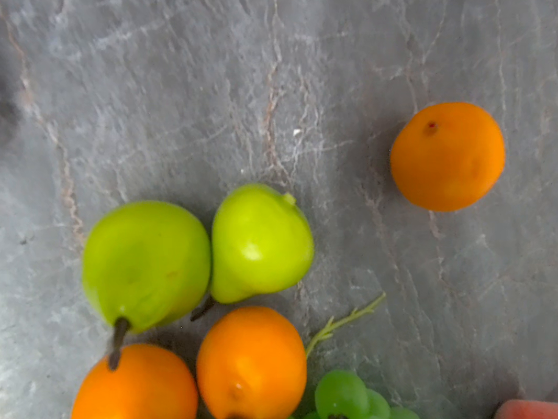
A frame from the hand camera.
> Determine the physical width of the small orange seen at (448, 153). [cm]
Approximately 3.3cm.
